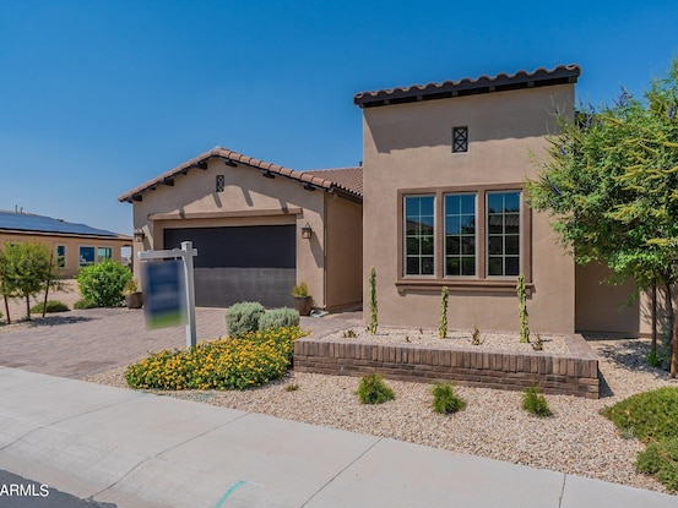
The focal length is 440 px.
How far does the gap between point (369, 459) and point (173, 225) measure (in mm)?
12787

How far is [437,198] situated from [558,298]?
10.3ft

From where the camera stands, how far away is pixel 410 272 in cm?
963

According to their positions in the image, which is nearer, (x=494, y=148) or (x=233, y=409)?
(x=233, y=409)

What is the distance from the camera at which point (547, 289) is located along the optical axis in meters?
8.66

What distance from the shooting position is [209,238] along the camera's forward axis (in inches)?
572

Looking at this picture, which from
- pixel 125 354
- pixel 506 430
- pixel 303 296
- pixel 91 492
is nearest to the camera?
pixel 91 492

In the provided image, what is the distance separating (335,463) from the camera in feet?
12.7

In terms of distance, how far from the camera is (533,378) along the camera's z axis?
5.56 m

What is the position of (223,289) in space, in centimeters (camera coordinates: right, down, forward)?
(-373, 115, 1439)

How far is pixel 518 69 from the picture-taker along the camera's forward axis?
861cm

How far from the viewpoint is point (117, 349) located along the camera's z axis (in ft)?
29.2

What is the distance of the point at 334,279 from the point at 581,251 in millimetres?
7301

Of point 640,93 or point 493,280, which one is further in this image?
point 493,280

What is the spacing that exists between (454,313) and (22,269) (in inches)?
441

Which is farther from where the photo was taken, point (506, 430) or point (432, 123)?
point (432, 123)

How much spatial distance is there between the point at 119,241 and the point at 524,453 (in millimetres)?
37677

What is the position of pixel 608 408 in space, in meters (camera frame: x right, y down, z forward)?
(3.03, 1.73, 4.85)

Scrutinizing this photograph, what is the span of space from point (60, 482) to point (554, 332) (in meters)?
8.17

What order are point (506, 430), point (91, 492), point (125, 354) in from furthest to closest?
point (125, 354) → point (506, 430) → point (91, 492)

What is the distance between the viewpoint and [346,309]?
534 inches

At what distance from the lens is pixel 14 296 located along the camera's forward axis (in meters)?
12.1

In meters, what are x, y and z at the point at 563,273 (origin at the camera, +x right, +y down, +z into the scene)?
(4.45, 0.39, 8.59)
